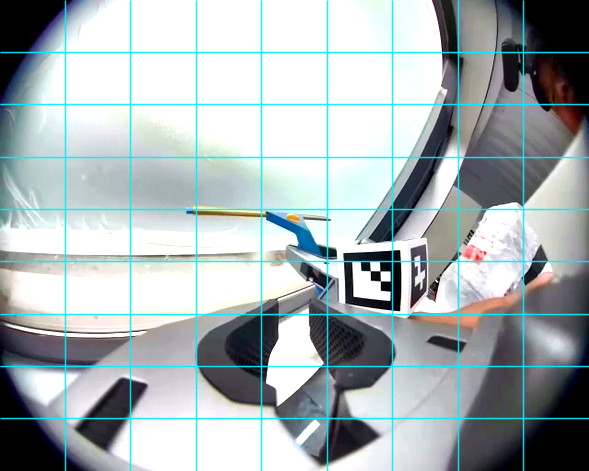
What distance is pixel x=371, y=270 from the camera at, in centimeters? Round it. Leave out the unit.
11

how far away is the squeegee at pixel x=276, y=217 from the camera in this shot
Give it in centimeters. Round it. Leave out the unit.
24

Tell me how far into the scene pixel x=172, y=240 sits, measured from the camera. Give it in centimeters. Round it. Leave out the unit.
18

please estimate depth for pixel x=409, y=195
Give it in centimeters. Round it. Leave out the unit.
64

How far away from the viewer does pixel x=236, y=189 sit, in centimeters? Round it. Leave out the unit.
20

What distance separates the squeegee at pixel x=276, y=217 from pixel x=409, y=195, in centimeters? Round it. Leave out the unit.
82

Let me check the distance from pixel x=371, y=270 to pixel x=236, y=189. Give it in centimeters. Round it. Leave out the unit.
21

